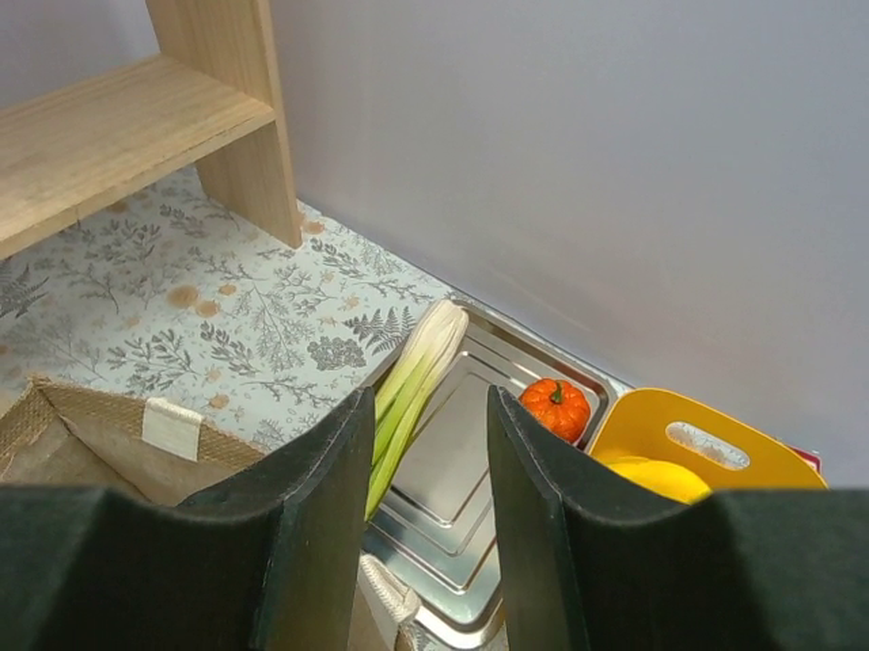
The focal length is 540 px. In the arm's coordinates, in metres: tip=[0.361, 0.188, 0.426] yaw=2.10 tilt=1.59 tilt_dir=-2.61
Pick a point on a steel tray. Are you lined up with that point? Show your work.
Steel tray: at (462, 461)
Going straight down, the gripper lands: below the image
Gap right in the image ~ 0.063 m
Gap up in the image ~ 0.191 m
Image right, in the arm's axes = (cos(yaw), sin(yaw)) = (cos(2.10), sin(2.10)) = (-0.505, 0.863)
Image up, in the arm's axes = (-sin(yaw), cos(yaw)) = (-0.863, -0.505)
Move = gap right * image right + gap up * image up = 0.063 * (-0.505, 0.863) + 0.191 * (-0.863, -0.505) = (-0.197, -0.042) m
New position = tip + move = (0.361, 0.188) + (-0.197, -0.042) = (0.164, 0.146) m
Distance to move = sqrt((-0.197)**2 + (-0.042)**2) = 0.201 m
Lined up (within 0.02 m)? 0.201 >= 0.02, so no
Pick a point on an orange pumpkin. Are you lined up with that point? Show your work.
Orange pumpkin: at (556, 407)
Going straight down, the gripper lands: below the image
Gap right in the image ~ 0.159 m
Gap up in the image ~ 0.232 m
Image right, in the arm's axes = (cos(yaw), sin(yaw)) = (cos(2.10), sin(2.10)) = (-0.505, 0.863)
Image up, in the arm's axes = (-sin(yaw), cos(yaw)) = (-0.863, -0.505)
Move = gap right * image right + gap up * image up = 0.159 * (-0.505, 0.863) + 0.232 * (-0.863, -0.505) = (-0.281, 0.020) m
New position = tip + move = (0.361, 0.188) + (-0.281, 0.020) = (0.080, 0.208) m
Distance to move = sqrt((-0.281)**2 + 0.020**2) = 0.282 m
Lined up (within 0.02 m)? 0.282 >= 0.02, so no
